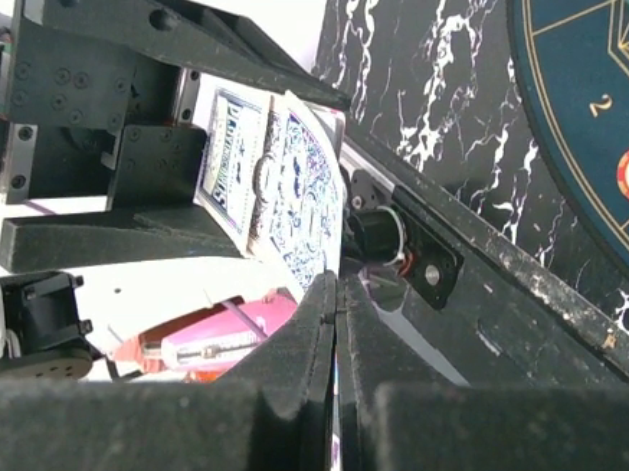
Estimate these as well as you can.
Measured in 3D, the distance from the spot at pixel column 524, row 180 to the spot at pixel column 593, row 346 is 14.4 centimetres.
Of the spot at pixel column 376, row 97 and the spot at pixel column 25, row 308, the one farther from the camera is the spot at pixel column 376, row 97.
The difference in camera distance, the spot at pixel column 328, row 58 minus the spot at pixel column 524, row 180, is 25.1 centimetres.
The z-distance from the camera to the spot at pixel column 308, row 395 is 7.2 centimetres.
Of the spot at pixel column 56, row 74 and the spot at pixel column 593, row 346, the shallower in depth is the spot at pixel column 56, row 74.
